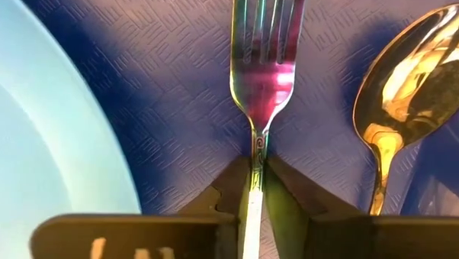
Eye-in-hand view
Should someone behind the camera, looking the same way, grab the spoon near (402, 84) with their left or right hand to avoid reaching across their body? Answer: right
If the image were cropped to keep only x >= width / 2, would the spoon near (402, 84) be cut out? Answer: no
